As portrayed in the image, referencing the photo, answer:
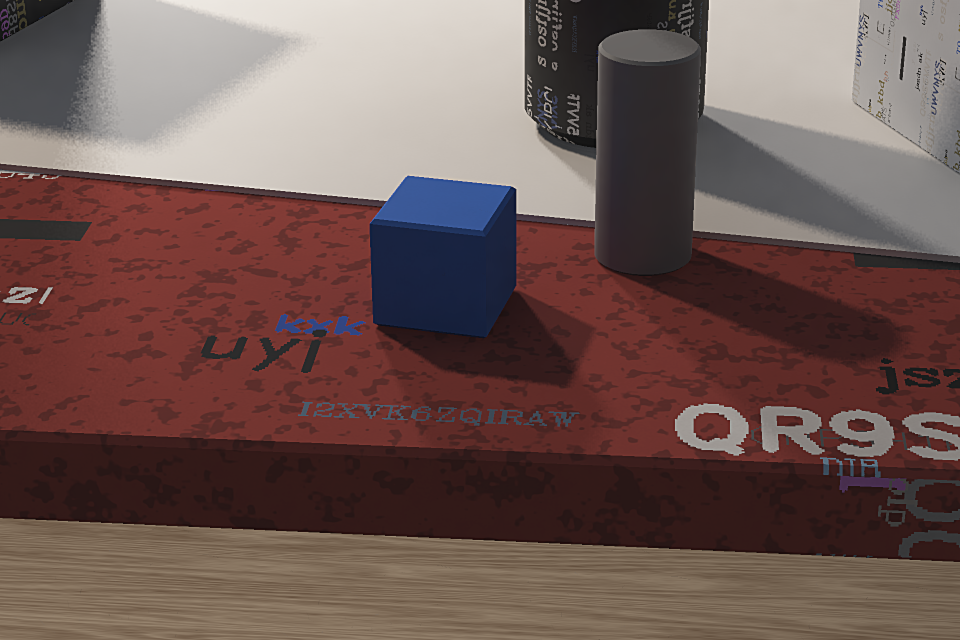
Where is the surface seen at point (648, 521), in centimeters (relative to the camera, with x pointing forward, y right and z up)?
(51.5, 4.4, -5.2)

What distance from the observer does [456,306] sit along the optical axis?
0.562m

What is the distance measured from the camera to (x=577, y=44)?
0.663 m

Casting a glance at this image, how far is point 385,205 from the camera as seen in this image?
56.6 cm

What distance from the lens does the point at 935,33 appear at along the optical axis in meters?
0.660

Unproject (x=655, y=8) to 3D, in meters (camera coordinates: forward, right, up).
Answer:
(0.656, 0.058, 0.103)

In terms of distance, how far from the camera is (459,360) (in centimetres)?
55.5

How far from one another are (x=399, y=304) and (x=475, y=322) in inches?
0.89

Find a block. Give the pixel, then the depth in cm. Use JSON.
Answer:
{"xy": [443, 256], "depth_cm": 55.6}

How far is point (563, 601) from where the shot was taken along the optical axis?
1.700m

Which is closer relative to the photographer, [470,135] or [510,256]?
[510,256]

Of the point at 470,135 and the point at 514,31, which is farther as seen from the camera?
the point at 514,31

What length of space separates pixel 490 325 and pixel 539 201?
3.50 inches

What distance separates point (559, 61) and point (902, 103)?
121 millimetres

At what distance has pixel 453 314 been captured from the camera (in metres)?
0.564

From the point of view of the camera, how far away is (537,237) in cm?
62.6

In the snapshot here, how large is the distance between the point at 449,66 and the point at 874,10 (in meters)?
0.162

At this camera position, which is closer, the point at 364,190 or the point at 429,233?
the point at 429,233
